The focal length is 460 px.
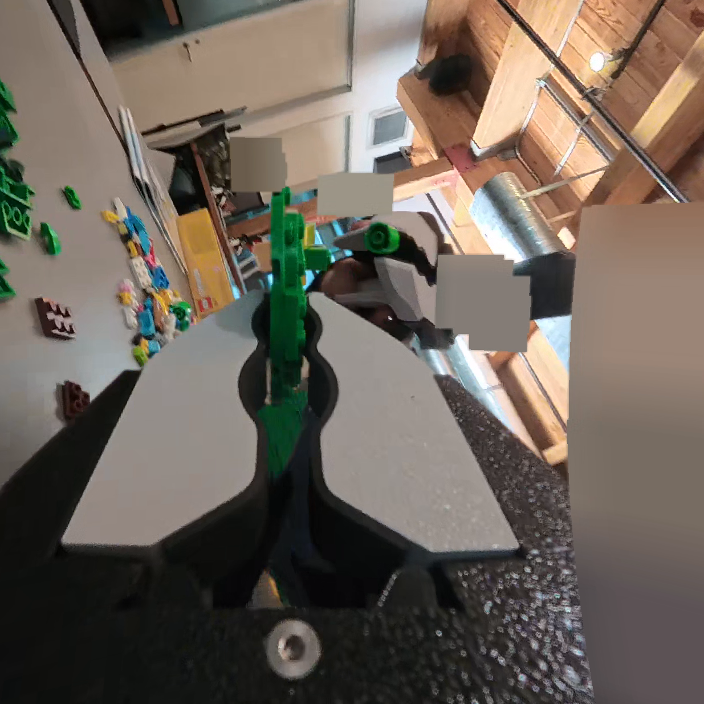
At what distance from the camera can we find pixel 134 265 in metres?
0.349

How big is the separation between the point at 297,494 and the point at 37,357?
0.429ft

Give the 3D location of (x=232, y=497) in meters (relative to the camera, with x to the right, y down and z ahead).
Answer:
(-0.019, 0.022, 0.069)

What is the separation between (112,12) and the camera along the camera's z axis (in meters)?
3.174

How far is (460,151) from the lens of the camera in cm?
434.7

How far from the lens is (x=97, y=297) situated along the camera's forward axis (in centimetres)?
25.3

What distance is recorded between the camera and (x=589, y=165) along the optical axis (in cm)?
364.1

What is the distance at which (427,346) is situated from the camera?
0.325m

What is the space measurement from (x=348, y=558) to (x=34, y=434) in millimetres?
132

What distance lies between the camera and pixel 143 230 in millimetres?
398

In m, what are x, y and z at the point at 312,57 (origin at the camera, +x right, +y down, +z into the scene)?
(-0.393, -2.780, 4.169)

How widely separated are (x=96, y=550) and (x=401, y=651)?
4.1cm

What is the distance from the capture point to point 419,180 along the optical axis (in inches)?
166.44

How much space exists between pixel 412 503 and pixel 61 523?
0.169 ft

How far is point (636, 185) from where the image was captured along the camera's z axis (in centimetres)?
304.0

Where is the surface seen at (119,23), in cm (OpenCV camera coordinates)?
(-182.7, -259.3, 325.0)
